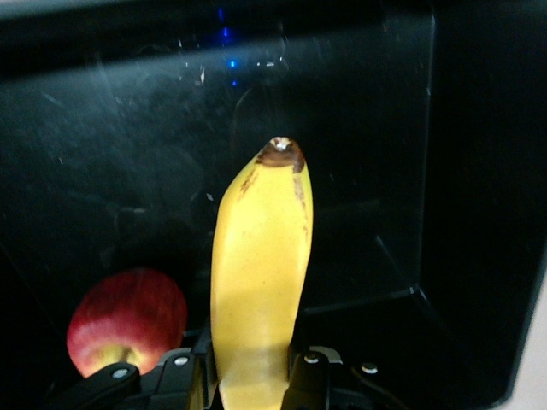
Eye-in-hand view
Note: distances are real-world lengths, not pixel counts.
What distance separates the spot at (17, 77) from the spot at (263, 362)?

Around 7.7 inches

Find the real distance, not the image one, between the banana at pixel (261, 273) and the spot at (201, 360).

Around 1.7 inches

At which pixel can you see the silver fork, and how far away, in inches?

This image doesn't seem to have a silver fork in it.

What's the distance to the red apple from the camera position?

Around 7.6 inches

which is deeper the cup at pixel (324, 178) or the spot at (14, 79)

This photo doesn't show any cup.

